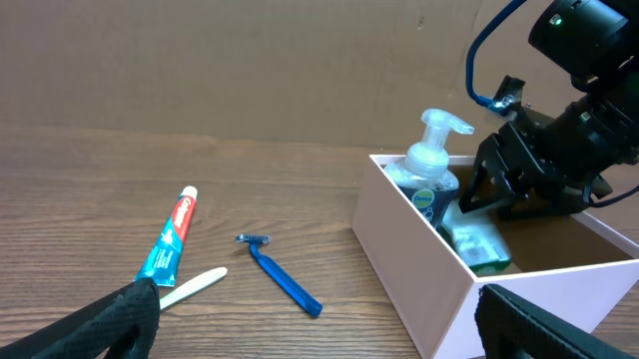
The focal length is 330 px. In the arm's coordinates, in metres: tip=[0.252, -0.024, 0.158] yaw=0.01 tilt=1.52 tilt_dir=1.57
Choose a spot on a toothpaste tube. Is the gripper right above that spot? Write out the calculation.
Toothpaste tube: pixel (158, 268)
Spot straight below the gripper: below the picture
Error right in the picture: about -0.125 m
Error up in the picture: about 0.150 m
Picture right, in the arm's axes = (cos(yaw), sin(yaw)) = (cos(0.01), sin(0.01)) = (1.000, 0.010)
Picture up, in the arm's axes = (-sin(yaw), cos(yaw)) = (-0.010, 1.000)
Move = error right * picture right + error up * picture up = -0.125 * (1.000, 0.010) + 0.150 * (-0.010, 1.000) = (-0.127, 0.149) m
Target = tip + move = (0.252, -0.024) + (-0.127, 0.149) = (0.125, 0.125) m
Distance to move = sqrt((-0.127)^2 + 0.149^2) = 0.196 m
Lined up (within 0.02 m)? 0.196 >= 0.02, so no
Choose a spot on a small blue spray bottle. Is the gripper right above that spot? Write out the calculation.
Small blue spray bottle: pixel (420, 175)
Spot straight below the gripper: below the picture
Error right in the picture: about 0.111 m
Error up in the picture: about 0.221 m
Picture right, in the arm's axes = (cos(yaw), sin(yaw)) = (cos(0.01), sin(0.01)) = (1.000, 0.010)
Picture up, in the arm's axes = (-sin(yaw), cos(yaw)) = (-0.010, 1.000)
Move = error right * picture right + error up * picture up = 0.111 * (1.000, 0.010) + 0.221 * (-0.010, 1.000) = (0.109, 0.222) m
Target = tip + move = (0.252, -0.024) + (0.109, 0.222) = (0.361, 0.198) m
Distance to move = sqrt(0.109^2 + 0.222^2) = 0.247 m
Lined up (within 0.02 m)? 0.247 >= 0.02, so no
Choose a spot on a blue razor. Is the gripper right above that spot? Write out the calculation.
Blue razor: pixel (256, 239)
Spot straight below the gripper: below the picture
Error right in the picture: about -0.046 m
Error up in the picture: about 0.208 m
Picture right, in the arm's axes = (cos(yaw), sin(yaw)) = (cos(0.01), sin(0.01)) = (1.000, 0.010)
Picture up, in the arm's axes = (-sin(yaw), cos(yaw)) = (-0.010, 1.000)
Move = error right * picture right + error up * picture up = -0.046 * (1.000, 0.010) + 0.208 * (-0.010, 1.000) = (-0.048, 0.208) m
Target = tip + move = (0.252, -0.024) + (-0.048, 0.208) = (0.204, 0.184) m
Distance to move = sqrt((-0.048)^2 + 0.208^2) = 0.213 m
Lined up (within 0.02 m)? 0.213 >= 0.02, so no
